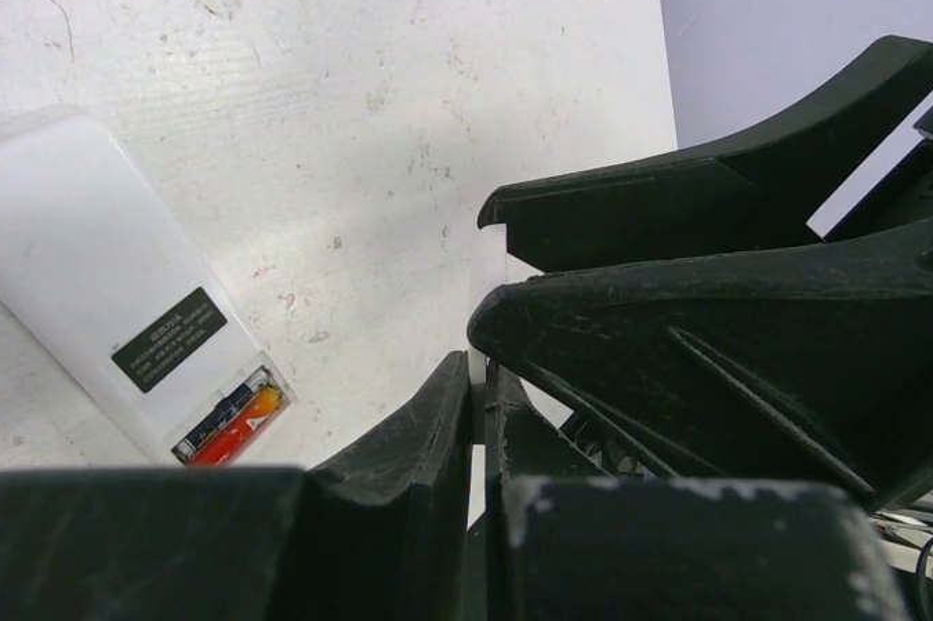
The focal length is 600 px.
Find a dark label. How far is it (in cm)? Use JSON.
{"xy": [169, 338], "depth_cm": 20.1}
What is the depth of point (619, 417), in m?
0.12
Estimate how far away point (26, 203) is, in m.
0.17
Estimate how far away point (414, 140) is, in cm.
32.1
